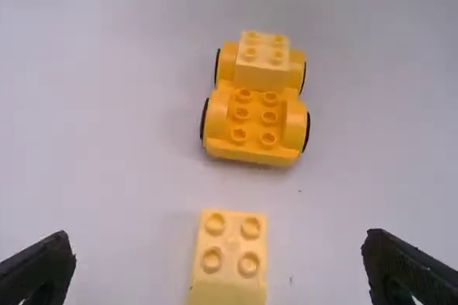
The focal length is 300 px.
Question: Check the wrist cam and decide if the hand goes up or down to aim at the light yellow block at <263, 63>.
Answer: Up

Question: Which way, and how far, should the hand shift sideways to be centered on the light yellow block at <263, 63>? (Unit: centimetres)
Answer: Right 2.6 centimetres

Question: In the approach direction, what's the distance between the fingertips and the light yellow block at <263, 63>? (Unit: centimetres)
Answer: ~10.8 centimetres

